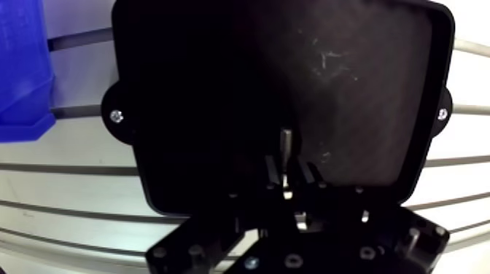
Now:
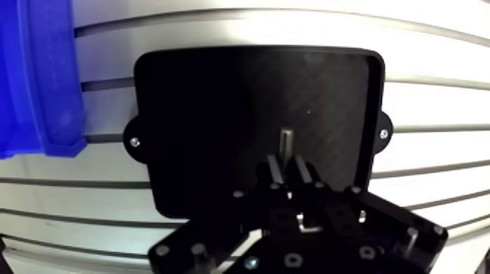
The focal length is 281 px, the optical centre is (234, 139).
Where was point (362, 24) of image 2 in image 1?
out of view
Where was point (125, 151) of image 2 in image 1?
[104, 128]
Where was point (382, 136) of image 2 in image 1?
[440, 117]
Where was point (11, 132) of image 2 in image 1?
out of view
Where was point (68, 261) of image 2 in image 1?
[52, 254]
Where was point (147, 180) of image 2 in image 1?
[134, 165]
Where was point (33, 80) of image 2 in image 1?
out of view
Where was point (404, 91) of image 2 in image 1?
[465, 63]
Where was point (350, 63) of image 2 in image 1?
[411, 18]
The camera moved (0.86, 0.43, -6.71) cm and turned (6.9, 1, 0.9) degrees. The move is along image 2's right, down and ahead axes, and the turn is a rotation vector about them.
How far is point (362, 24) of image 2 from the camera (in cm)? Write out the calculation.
Match in image 1: out of view, so can't triangulate
Depth by eye ≈ 20.3 cm
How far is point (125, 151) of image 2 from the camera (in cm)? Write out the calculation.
Match in image 1: (104, 128)
Lens distortion: too large to triangulate
Depth by eye ≈ 24.6 cm
